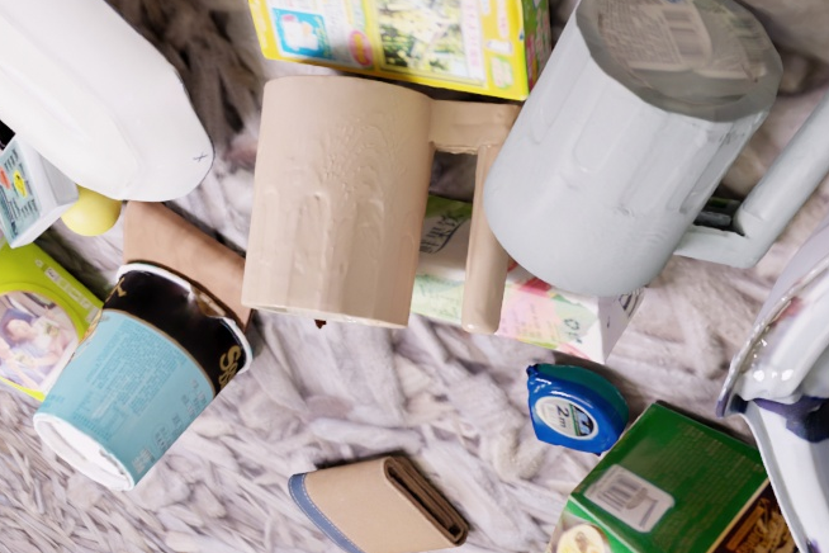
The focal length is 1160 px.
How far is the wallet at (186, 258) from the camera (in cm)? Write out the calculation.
Endpoints: (123, 237), (250, 309)
Physical span ≈ 9.7 cm
Apparent span = √((250 - 123)² + (309 - 237)²) = 146 px
Depth = focal length × physical span / apparent span = 1160 × 9.7 / 146 = 77.1 cm
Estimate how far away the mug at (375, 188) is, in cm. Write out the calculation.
Endpoints: (245, 255), (507, 255)
Physical span ≈ 12.0 cm
Apparent span = 507 - 245 = 262 px
Depth = focal length × physical span / apparent span = 1160 × 12.0 / 262 = 53.1 cm
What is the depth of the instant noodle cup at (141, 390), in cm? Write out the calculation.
Endpoints: (199, 285), (87, 477)
Physical span ≈ 14.7 cm
Apparent span = √((199 - 87)² + (477 - 285)²) = 222 px
Depth = focal length × physical span / apparent span = 1160 × 14.7 / 222 = 76.8 cm
